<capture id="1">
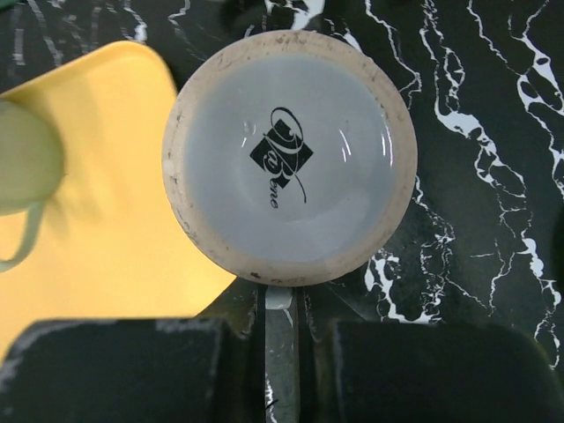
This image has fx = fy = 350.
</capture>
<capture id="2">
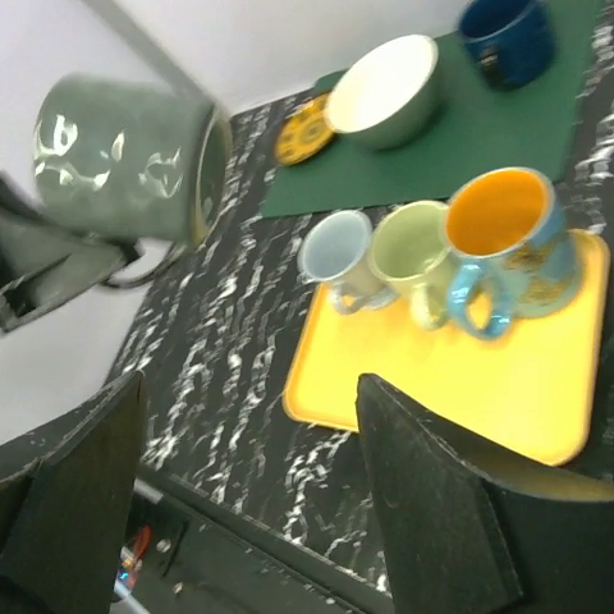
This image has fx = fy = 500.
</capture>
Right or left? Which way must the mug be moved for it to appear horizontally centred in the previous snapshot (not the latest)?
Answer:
Right
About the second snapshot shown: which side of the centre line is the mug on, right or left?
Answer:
Right
